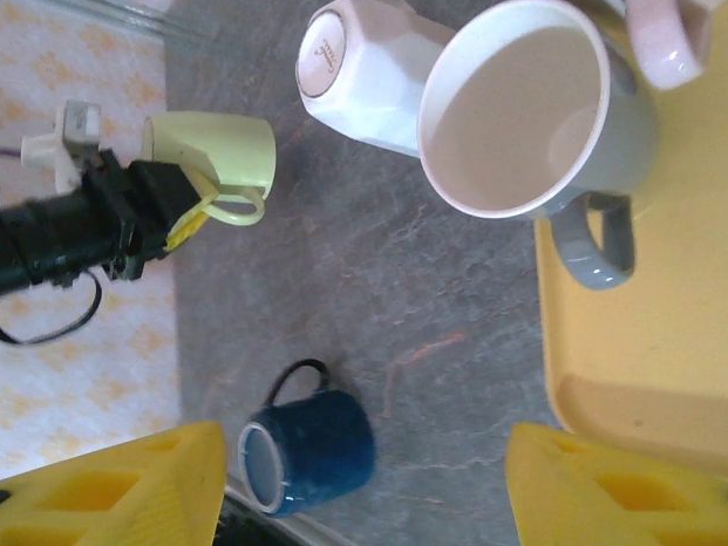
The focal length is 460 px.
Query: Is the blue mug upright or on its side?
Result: On its side
Query: What's the depth to point [385, 502]? I need it in centimeters. Digits only.
Result: 38.0
Query: What is the distance between the spot seen at [537, 111] and point [117, 196], measured point to point? I need it in centimeters. Digits only.
Result: 27.4
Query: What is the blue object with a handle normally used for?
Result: Holding drinks
Query: I'd like the distance from the camera to point [117, 196]. I need it in centimeters. Digits only.
Result: 31.7
Query: For this image, is the camera closer to point [240, 152] or not, when compared with the spot seen at [537, 111]?
Result: no
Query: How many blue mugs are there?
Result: There is one blue mug.
